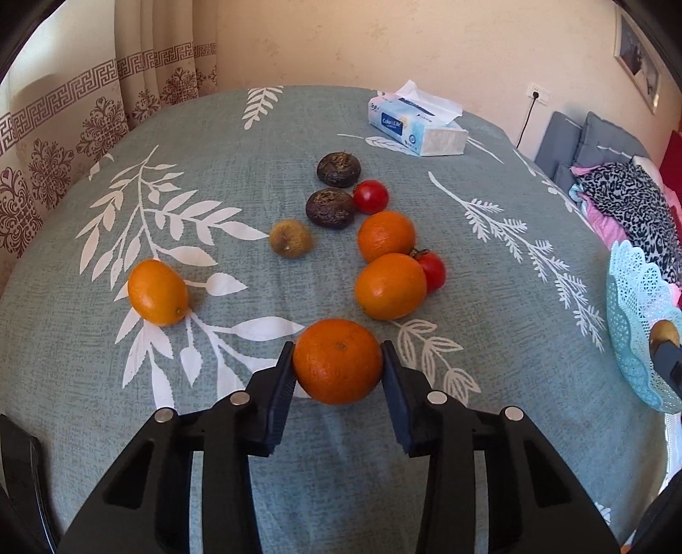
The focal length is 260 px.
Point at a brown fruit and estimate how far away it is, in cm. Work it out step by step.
Position in the image: (290, 238)
Edges: (271, 246), (310, 231)
Size in the image = √((310 - 271)² + (246 - 231)²) = 42 px
Physical size ≈ 2.8 cm
Depth = focal length · physical size / size in the image = 260 · 2.8 / 42 = 17.3 cm
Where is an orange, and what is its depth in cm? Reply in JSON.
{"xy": [337, 360], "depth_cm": 9.9}
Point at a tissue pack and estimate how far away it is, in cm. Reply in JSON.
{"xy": [415, 123], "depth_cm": 27.0}
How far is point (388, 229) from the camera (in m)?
0.160
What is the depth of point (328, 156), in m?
0.230
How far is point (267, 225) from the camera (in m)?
0.198
